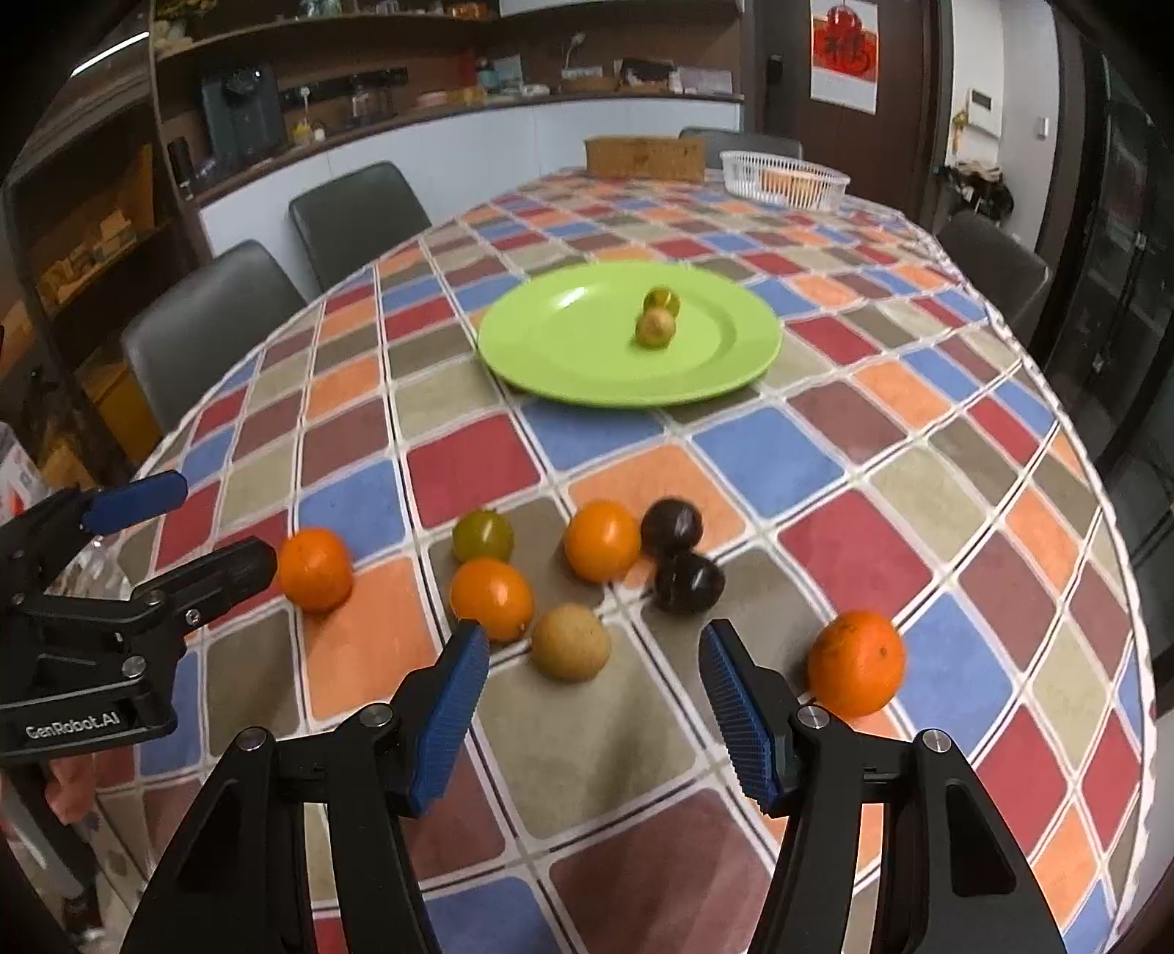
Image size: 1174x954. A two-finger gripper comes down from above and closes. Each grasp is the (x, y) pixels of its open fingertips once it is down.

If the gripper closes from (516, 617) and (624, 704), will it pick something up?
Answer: Yes

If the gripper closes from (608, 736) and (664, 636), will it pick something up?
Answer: No

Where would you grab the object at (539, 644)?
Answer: [[511, 668], [635, 633]]

